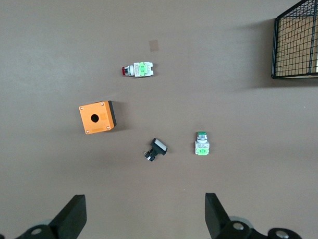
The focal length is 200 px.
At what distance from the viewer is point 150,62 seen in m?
0.548

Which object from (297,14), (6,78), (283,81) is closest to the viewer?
(297,14)

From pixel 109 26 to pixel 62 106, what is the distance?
0.266 m

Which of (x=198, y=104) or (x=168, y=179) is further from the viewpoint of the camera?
(x=168, y=179)

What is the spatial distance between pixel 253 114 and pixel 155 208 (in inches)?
16.22

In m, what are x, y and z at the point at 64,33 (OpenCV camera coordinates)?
(-0.262, -0.239, 0.562)

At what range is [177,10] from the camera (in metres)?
0.538

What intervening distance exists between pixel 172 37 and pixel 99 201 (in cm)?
54.2

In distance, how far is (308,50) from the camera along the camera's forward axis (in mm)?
426

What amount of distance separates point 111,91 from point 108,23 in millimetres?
185

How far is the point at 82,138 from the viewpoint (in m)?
0.608

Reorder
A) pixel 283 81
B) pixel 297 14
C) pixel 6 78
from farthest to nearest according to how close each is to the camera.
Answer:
1. pixel 6 78
2. pixel 283 81
3. pixel 297 14

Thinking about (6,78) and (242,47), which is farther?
(6,78)

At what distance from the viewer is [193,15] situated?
21.16 inches

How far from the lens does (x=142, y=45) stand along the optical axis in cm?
55.7

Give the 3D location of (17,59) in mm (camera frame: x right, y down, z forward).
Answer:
(-409, -173, 579)

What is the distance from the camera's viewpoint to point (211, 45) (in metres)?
0.548

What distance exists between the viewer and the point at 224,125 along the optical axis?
580mm

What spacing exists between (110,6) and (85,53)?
14.5 cm

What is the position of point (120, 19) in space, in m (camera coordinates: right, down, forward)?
(-0.104, -0.270, 0.549)

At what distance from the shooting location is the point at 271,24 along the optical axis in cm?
53.1

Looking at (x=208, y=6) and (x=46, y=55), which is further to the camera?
(x=46, y=55)

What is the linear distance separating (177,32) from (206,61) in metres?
0.112
